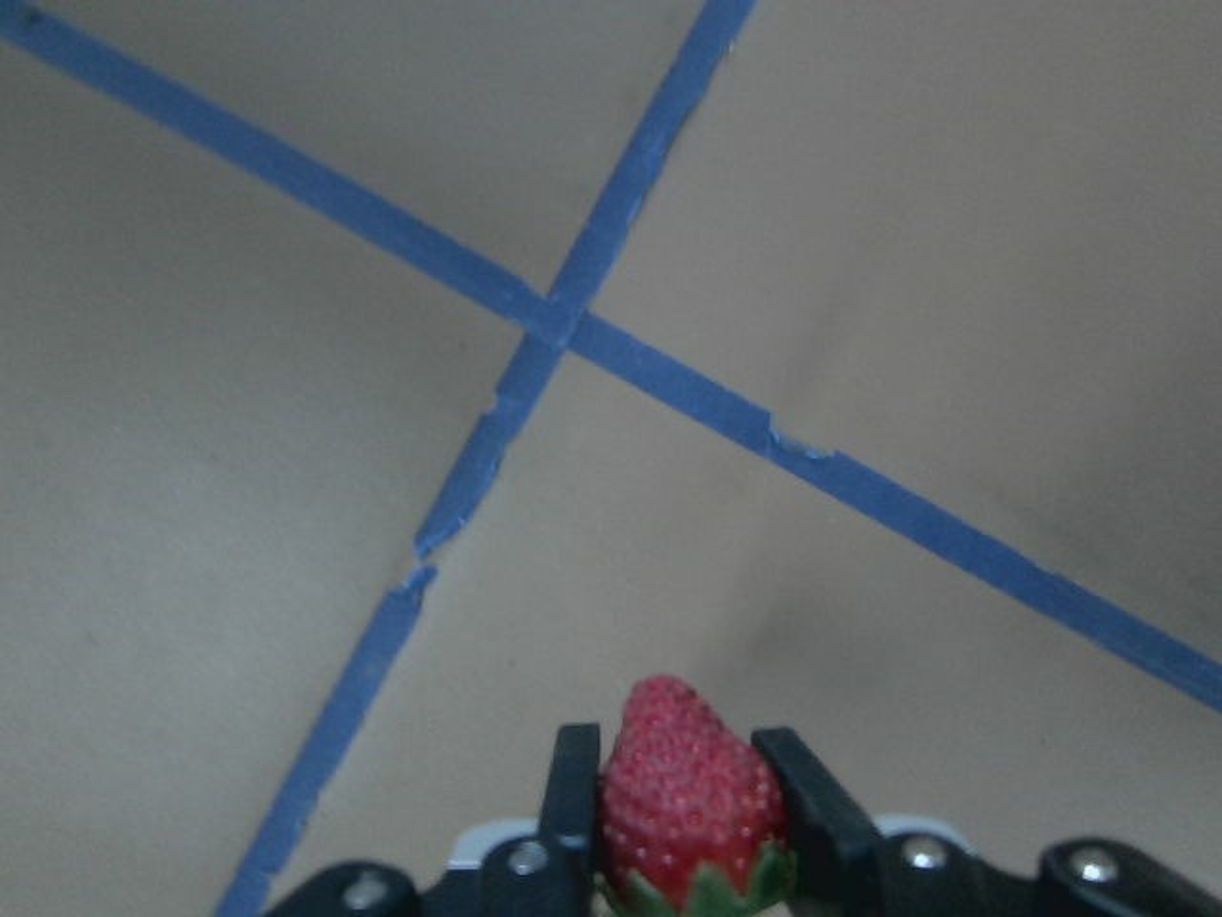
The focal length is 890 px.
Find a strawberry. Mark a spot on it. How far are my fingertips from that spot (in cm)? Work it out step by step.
Where the fingertips would meet: at (681, 780), depth ≈ 16.0 cm
Strawberry: at (690, 797), depth ≈ 13.2 cm
Ahead = object depth − fingertip depth = 13.2 − 16.0 = -2.8 cm
Right of the fingertips ≈ -0.1 cm
Down from the fingertips ≈ -0.8 cm
Distance = √(ahead² + right² + down²) = √((-2.8)² + (-0.1)² + (-0.8)²) = 2.9 cm
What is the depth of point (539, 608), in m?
0.210
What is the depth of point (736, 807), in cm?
13.1
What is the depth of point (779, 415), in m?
0.206
